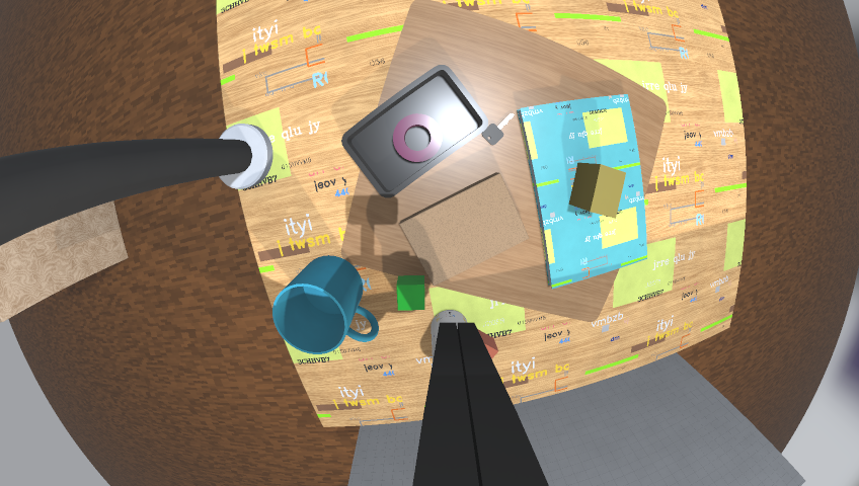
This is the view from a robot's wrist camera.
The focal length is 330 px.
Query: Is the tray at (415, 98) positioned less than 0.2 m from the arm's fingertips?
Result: No.
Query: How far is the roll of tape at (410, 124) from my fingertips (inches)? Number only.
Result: 11.8
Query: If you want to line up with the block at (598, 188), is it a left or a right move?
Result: right
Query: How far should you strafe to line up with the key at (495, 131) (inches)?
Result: 2.7 to the right
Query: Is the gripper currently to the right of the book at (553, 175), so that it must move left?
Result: No.
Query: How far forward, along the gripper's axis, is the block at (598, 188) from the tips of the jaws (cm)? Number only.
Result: 23.0
